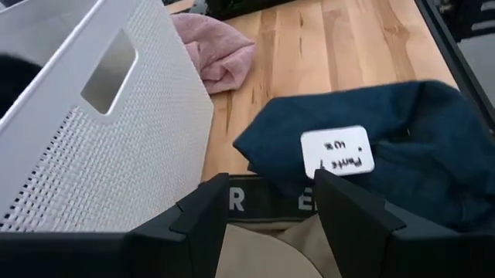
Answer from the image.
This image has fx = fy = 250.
claw tip to the navy-teal garment seen at (x=402, y=147) distance: 12.2 centimeters
the white tag seen at (x=339, y=151) L/R of the fingertips: right
forward reach from the fingertips to the white tag seen at (x=339, y=151): 8.2 centimeters
